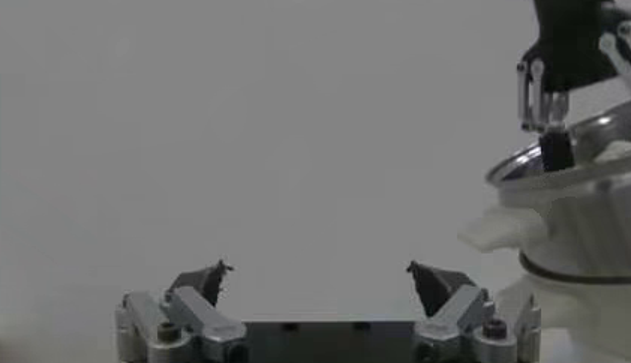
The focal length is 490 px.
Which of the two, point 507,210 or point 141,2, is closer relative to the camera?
point 507,210

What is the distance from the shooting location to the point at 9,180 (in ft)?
2.139

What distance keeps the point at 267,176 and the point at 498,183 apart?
0.318m

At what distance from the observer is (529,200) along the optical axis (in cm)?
35.8

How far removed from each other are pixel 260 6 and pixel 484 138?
323 mm

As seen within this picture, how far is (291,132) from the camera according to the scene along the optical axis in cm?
62.6

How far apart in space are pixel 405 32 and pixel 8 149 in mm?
548

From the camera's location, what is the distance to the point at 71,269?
0.661 m

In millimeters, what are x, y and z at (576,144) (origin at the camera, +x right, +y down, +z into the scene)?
(243, -35, 469)

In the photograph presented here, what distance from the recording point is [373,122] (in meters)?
0.619

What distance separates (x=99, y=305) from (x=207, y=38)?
38.7cm

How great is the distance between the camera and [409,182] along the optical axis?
24.74 inches

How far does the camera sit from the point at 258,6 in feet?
1.992

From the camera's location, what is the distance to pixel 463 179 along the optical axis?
626 mm

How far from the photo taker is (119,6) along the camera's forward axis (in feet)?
2.022

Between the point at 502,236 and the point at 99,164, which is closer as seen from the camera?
the point at 502,236

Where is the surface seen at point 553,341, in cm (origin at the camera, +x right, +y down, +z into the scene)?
(27.0, 18.0, 57.8)

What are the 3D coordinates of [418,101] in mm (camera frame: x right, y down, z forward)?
(127, -99, 612)

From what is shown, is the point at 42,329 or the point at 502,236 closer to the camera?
the point at 502,236

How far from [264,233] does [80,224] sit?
0.826 ft

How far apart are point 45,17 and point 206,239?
36.2cm
